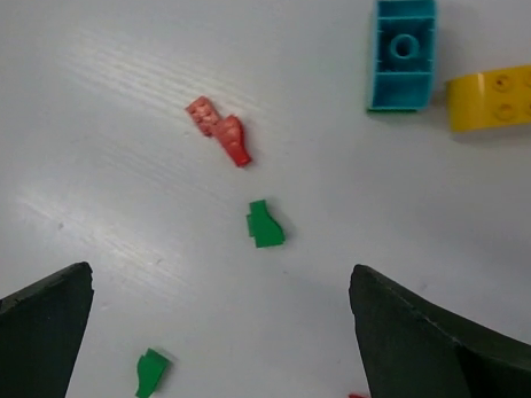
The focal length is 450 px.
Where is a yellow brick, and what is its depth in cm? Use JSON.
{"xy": [504, 96], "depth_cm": 25.1}
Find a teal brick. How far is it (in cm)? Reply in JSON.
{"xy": [400, 56], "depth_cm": 25.9}
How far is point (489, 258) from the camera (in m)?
0.295
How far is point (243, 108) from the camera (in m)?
0.315
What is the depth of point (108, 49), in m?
0.329
